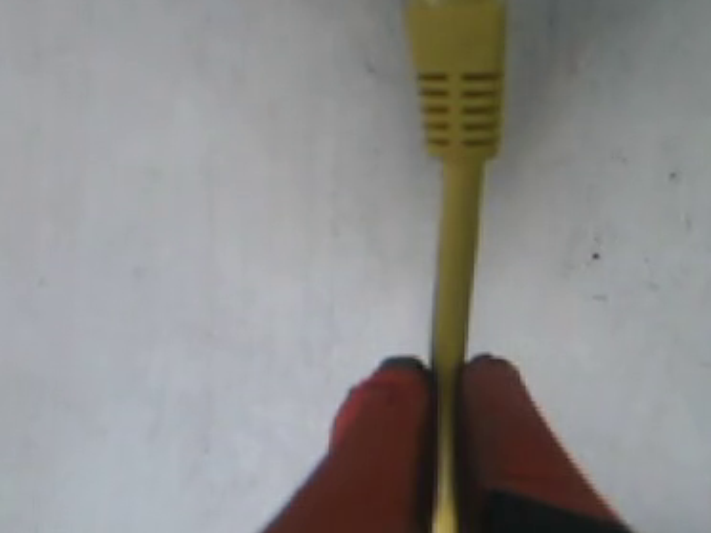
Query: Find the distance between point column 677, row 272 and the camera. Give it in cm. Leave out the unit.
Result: 15.3
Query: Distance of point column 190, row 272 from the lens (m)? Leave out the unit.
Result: 0.160
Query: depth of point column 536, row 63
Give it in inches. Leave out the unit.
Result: 5.7
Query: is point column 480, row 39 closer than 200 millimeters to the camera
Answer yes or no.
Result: yes
